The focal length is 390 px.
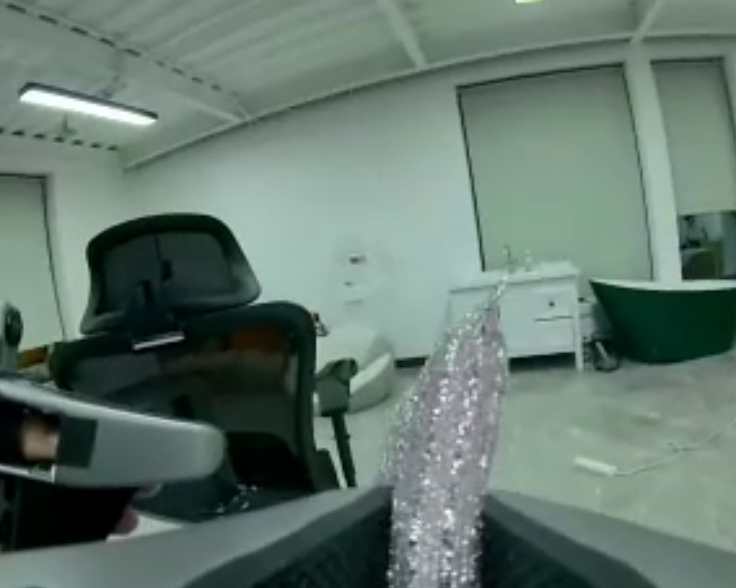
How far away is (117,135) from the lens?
3760 millimetres

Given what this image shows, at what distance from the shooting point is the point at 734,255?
2583 millimetres

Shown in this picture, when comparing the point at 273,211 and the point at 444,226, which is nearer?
the point at 444,226

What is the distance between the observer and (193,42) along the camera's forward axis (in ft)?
8.255

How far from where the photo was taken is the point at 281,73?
3.240 m

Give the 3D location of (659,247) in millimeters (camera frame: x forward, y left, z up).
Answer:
(2712, -2418, 407)

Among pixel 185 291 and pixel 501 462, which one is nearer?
pixel 185 291

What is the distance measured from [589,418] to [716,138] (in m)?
2.810

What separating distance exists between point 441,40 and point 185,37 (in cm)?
199.1

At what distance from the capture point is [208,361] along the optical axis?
69.9cm

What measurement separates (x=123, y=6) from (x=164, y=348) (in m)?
2.504

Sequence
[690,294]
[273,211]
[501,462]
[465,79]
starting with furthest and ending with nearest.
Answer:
1. [273,211]
2. [465,79]
3. [690,294]
4. [501,462]

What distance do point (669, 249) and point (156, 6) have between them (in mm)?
4160

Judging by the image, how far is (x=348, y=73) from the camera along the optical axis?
3241 mm

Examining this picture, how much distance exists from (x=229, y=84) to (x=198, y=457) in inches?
151.95

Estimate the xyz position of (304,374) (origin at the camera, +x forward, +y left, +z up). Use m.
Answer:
(0.763, 0.126, -0.156)

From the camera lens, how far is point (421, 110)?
126.78 inches

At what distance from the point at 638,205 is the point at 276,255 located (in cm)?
336.1

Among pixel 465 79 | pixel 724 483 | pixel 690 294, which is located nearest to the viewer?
pixel 724 483

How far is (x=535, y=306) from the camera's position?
2.709m

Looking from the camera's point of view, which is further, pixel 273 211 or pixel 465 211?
pixel 273 211

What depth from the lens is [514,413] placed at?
218.6 centimetres

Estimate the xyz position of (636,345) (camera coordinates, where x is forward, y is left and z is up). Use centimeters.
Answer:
(245.4, -196.3, -38.7)
